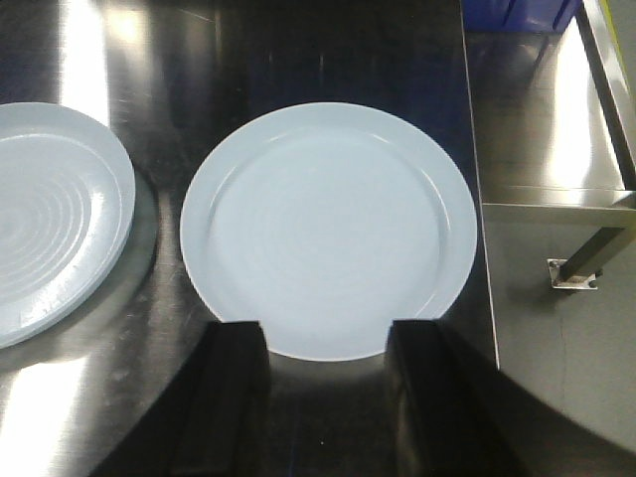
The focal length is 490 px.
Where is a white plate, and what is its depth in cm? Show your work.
Position in the image: (330, 224)
Endpoints: (181, 232), (475, 232)
Apparent span = 475 - 181 = 294 px
True span ~ 18.2 cm
Distance from the camera = focal length * true span / apparent span = 490 * 18.2 / 294 = 30.3 cm
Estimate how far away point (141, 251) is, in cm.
31.7
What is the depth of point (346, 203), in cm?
33.2
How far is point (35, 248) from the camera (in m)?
0.320
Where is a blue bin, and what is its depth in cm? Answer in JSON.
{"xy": [484, 15], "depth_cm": 98.8}
